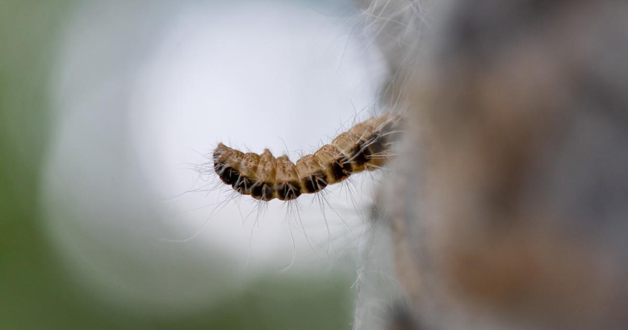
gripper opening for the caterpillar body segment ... 0.4 cm
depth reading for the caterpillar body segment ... 5.9 cm
